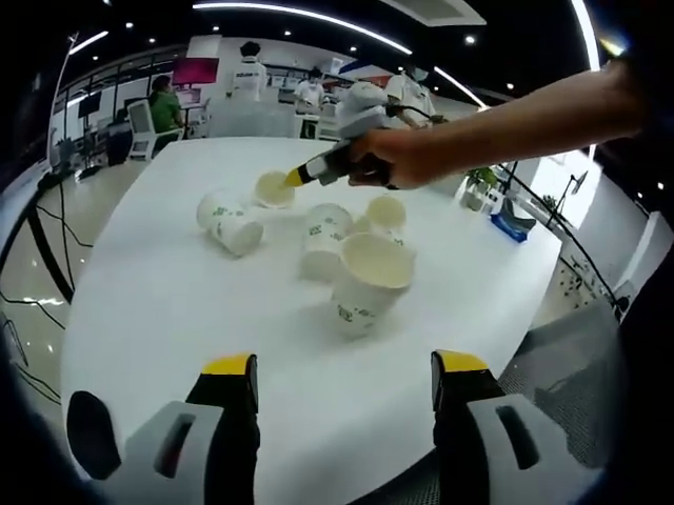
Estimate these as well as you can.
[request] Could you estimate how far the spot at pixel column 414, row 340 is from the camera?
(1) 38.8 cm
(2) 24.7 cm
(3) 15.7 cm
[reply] (2) 24.7 cm
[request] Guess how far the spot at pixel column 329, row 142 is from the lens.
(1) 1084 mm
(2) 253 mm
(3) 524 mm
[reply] (1) 1084 mm
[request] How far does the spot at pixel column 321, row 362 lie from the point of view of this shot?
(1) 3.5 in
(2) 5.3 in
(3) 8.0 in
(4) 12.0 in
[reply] (3) 8.0 in
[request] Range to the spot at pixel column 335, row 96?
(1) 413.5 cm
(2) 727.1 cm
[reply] (1) 413.5 cm
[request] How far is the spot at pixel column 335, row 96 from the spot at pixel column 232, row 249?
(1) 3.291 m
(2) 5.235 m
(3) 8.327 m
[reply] (2) 5.235 m
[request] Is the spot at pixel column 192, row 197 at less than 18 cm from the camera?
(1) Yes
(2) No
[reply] (2) No
